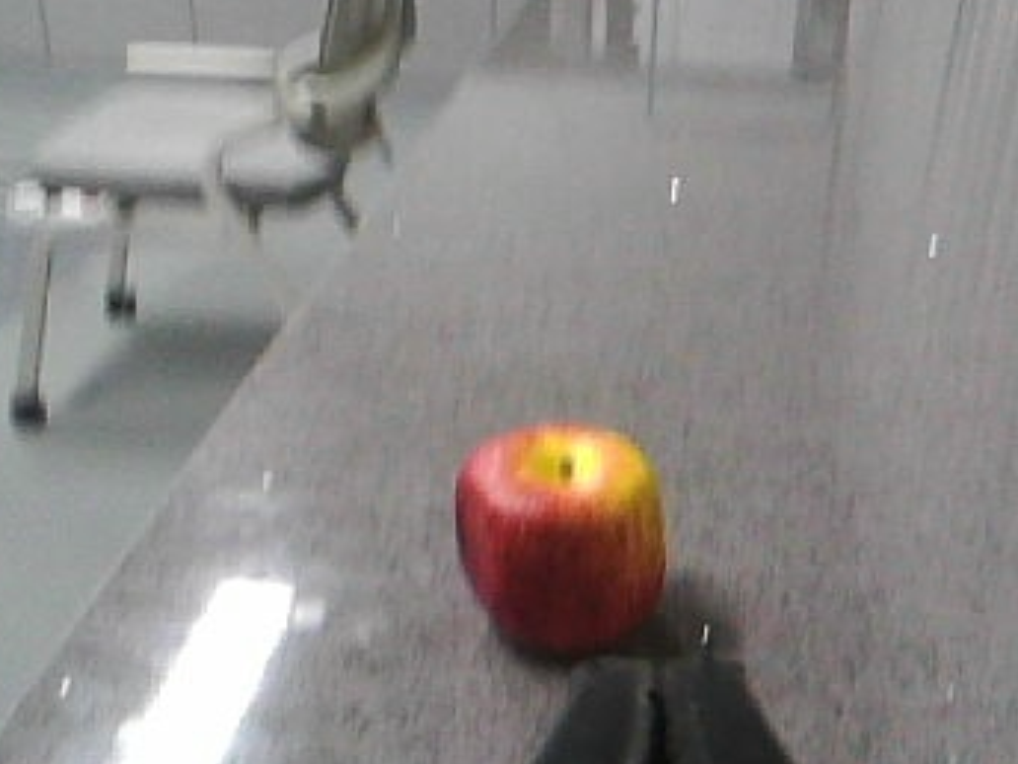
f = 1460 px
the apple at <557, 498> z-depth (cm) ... 46.6
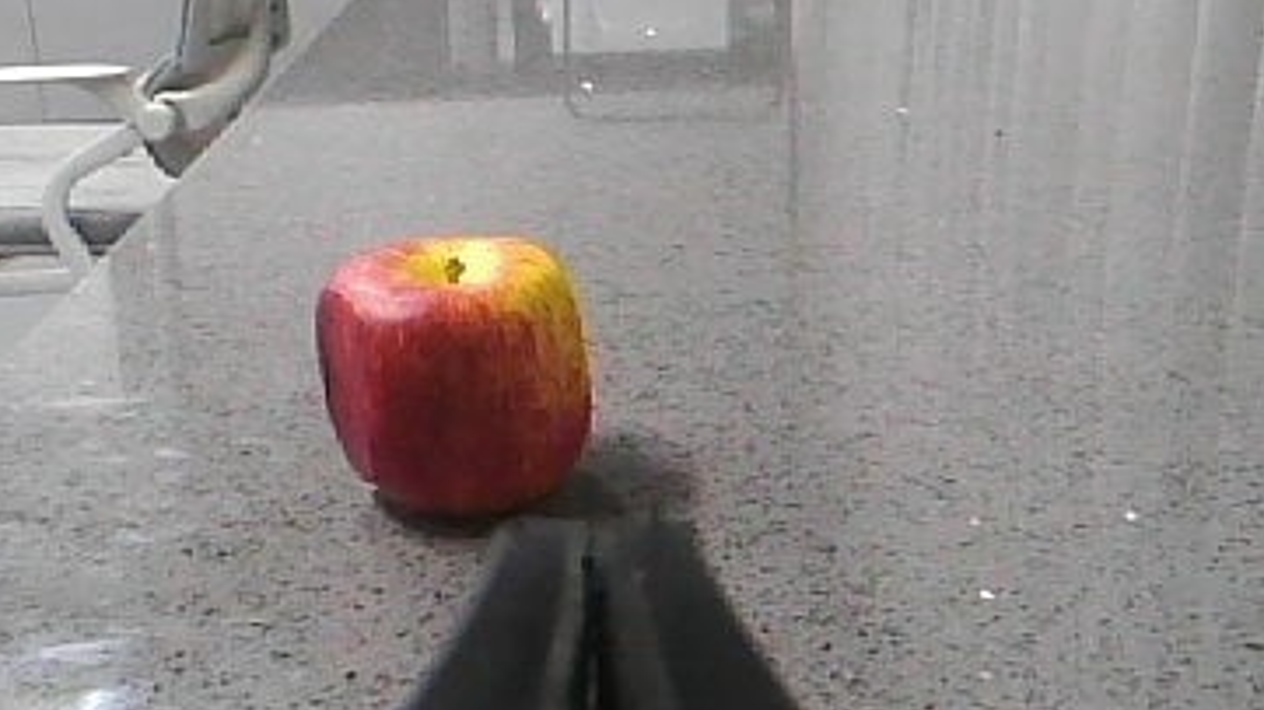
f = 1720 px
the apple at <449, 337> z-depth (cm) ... 42.6
